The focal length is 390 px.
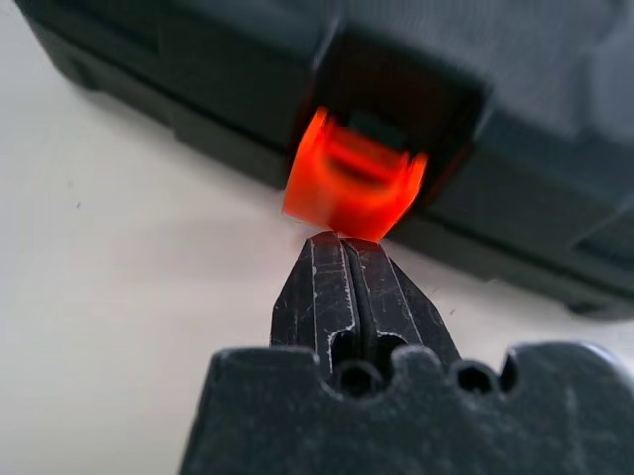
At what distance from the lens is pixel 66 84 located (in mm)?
135

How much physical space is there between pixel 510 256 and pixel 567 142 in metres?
0.04

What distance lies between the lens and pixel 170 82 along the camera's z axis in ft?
0.33

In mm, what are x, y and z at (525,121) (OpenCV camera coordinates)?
(44, -24, 82)

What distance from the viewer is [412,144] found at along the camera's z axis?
0.10 metres

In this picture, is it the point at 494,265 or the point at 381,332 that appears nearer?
the point at 381,332

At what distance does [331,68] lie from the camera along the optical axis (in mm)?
87

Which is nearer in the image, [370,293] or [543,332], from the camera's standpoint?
[370,293]

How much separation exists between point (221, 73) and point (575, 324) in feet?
0.47

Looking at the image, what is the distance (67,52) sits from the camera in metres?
0.11

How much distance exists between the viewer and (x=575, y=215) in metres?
0.09

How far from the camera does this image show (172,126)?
11.8cm

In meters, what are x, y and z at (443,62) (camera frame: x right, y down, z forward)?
(0.027, -0.036, 0.083)

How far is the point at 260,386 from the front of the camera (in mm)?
44

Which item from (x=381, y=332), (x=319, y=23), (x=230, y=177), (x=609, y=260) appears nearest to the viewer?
(x=381, y=332)

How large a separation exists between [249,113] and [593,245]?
0.309 feet

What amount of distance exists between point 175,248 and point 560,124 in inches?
4.12

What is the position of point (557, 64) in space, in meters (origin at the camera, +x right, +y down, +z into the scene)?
(0.057, -0.040, 0.092)

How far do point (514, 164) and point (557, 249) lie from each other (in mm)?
35

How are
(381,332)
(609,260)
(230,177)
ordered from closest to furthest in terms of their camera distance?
(381,332) < (609,260) < (230,177)

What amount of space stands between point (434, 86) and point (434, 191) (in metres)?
0.03

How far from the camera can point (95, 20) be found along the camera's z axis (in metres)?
0.10

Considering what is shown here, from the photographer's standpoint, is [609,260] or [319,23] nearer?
[319,23]
